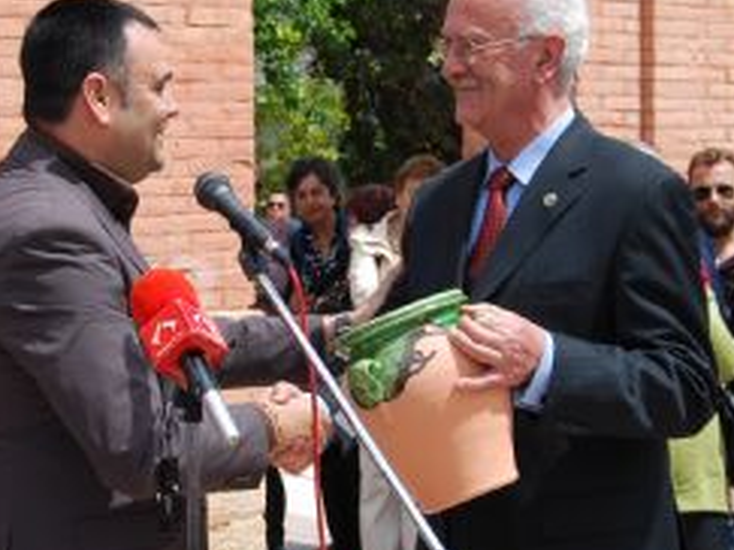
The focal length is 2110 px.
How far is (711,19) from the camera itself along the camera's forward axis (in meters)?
10.8

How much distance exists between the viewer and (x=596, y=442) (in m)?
3.97

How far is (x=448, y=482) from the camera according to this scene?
3.64 metres

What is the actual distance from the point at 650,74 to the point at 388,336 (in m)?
7.12

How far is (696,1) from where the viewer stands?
1071cm

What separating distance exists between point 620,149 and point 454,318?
59cm

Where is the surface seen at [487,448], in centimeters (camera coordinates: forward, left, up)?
(366, -21, -30)

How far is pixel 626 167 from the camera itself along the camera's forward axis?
396 centimetres

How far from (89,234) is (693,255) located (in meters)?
1.13

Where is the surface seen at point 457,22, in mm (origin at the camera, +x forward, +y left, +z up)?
(4040, -171, 478)

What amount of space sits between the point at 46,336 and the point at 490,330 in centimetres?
83

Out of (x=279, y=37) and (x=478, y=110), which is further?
(x=279, y=37)

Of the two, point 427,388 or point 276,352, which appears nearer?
point 427,388

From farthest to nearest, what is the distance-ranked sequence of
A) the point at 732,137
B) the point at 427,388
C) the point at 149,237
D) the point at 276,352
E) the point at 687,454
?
the point at 732,137 > the point at 149,237 > the point at 687,454 > the point at 276,352 > the point at 427,388

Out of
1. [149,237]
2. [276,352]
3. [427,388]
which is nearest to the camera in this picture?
[427,388]

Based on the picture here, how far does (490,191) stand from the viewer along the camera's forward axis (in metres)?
4.13

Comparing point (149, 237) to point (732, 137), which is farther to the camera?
point (732, 137)

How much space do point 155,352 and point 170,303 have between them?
0.09 metres

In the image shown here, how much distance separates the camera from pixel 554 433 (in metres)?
3.84

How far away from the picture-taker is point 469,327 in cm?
363

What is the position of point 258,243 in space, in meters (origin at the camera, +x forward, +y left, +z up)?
(3.86, 0.20, 0.06)

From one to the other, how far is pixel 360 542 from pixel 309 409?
6.54 m

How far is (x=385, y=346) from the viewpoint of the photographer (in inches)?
141
